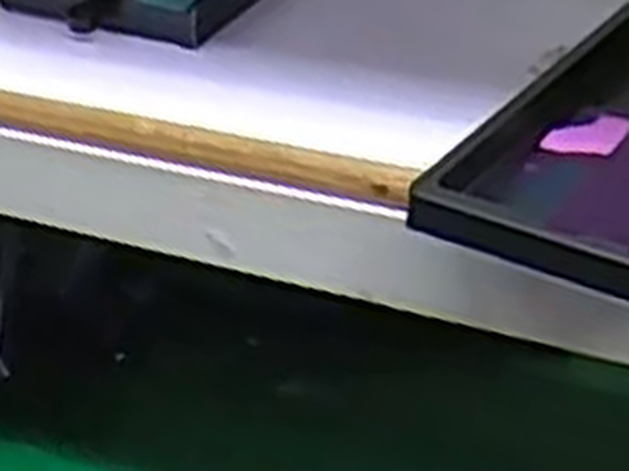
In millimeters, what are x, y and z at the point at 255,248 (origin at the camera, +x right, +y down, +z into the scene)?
(-21, 4, 481)

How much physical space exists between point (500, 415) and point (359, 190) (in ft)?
1.033

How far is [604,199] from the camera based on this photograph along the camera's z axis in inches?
16.56

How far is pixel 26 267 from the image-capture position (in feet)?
2.221

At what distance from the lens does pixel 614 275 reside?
0.380 metres

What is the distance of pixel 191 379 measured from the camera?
2.418ft

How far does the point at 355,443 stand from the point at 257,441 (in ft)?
0.175

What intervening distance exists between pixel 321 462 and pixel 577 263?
0.377 metres

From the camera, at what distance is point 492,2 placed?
0.571 metres

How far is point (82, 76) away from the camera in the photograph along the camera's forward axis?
519 millimetres

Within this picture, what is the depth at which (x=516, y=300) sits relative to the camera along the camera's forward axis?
447mm

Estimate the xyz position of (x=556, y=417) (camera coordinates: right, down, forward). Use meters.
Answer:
(0.127, 0.096, 0.724)

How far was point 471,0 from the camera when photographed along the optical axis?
0.570m

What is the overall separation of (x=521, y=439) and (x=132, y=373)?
0.212 m

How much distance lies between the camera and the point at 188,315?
28.96 inches

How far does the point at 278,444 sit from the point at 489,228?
363mm

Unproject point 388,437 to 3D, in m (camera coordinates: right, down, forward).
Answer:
(0.040, 0.109, 0.738)
